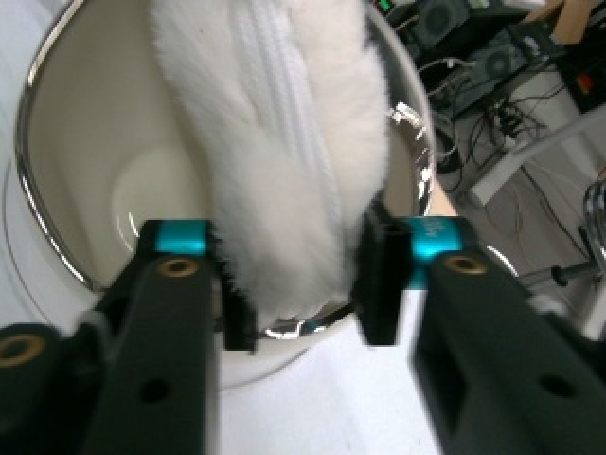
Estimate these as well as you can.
camera range to the white fluffy cloth near x=286, y=143 - 4 inches
depth to the surface at x=264, y=311 - 4 inches
distance camera to the surface at x=481, y=131 - 65 inches
the surface at x=120, y=90 observed depth - 6 inches
additional distance the surface at x=430, y=72 beyond the surface at x=358, y=397 - 48 inches
the surface at x=514, y=143 camera distance - 66 inches
